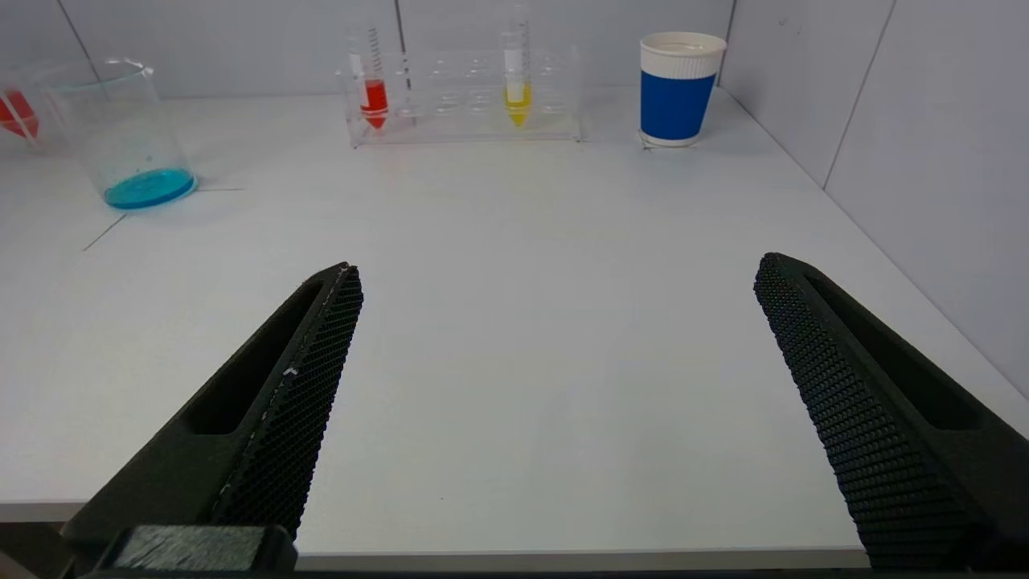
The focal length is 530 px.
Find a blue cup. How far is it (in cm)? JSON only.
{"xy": [680, 55], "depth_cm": 45.4}
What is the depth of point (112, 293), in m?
0.351
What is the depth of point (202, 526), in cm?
6.2
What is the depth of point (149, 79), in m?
0.417
